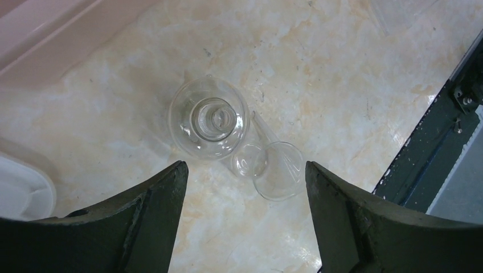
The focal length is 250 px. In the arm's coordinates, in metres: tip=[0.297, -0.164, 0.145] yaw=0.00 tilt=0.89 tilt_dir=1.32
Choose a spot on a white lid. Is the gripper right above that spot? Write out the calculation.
White lid: at (27, 189)
Going straight down, the gripper lands at: (209, 151)
Offset right in the image ≈ -0.163 m
Offset up in the image ≈ -0.030 m
Image right, in the arm's axes = (cos(yaw), sin(yaw)) = (cos(0.00), sin(0.00)) = (1.000, 0.000)
Image up, in the arm's axes = (-sin(yaw), cos(yaw)) = (0.000, 1.000)
Move = offset right × image right + offset up × image up = -0.163 × (1.000, 0.000) + (-0.030) × (0.000, 1.000) = (-0.163, -0.030) m
New position = tip + move = (0.297, -0.164) + (-0.163, -0.030) = (0.134, -0.194) m
Length of the move = √((-0.163)² + (-0.030)²) = 0.166 m
Lined up (within 0.02 m)? 0.166 ≥ 0.02, so no
